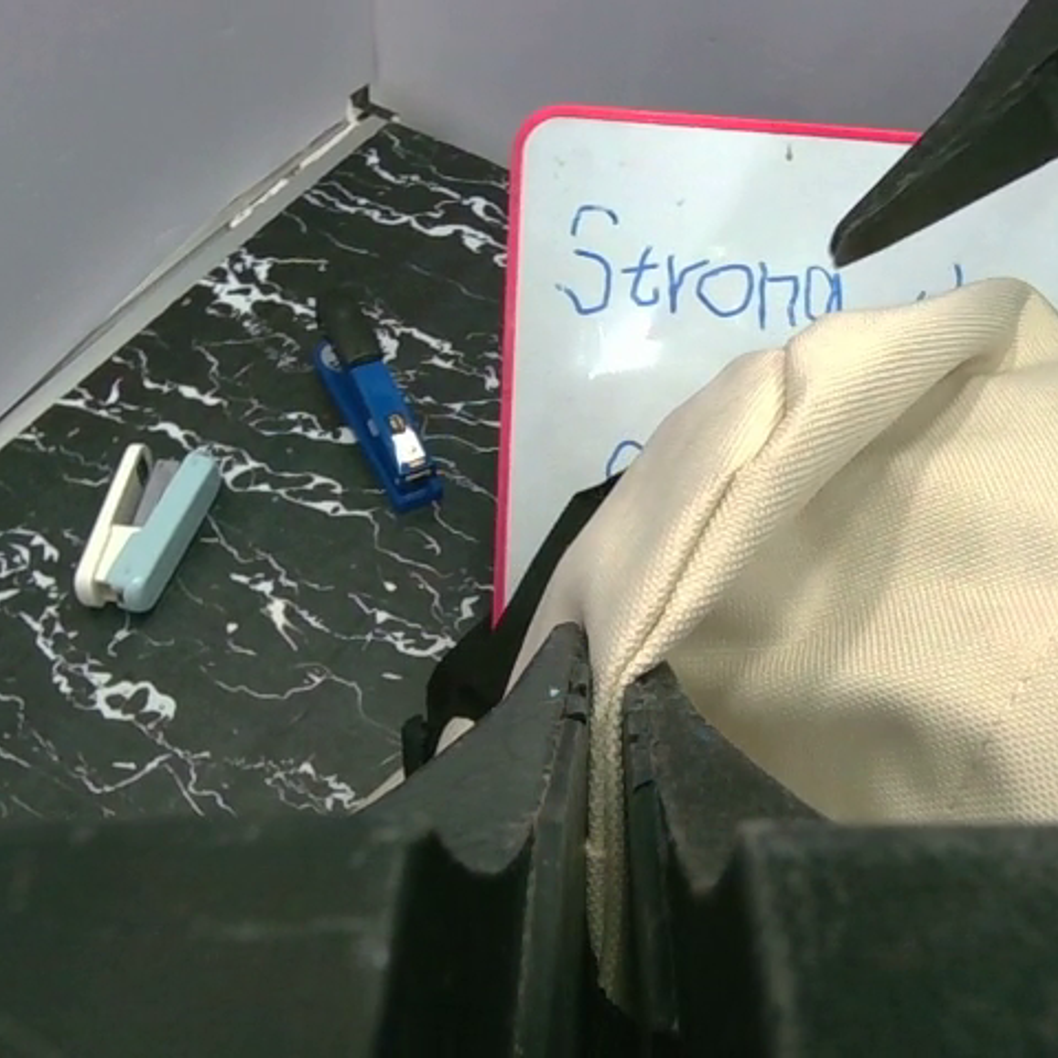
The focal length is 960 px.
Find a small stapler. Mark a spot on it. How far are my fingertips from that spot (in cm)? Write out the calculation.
Where the fingertips would meet: at (607, 651), depth ≈ 14.9 cm
Small stapler: at (162, 490), depth ≈ 55.5 cm
Forward = object depth - fingertip depth = 55.5 - 14.9 = 40.6 cm
Right of the fingertips ≈ -26.7 cm
Down from the fingertips ≈ -4.6 cm
Distance = sqrt(forward^2 + right^2 + down^2) = sqrt(40.6^2 + (-26.7)^2 + (-4.6)^2) = 48.8 cm
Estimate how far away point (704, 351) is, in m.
0.507
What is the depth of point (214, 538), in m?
0.568
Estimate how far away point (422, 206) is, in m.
0.776
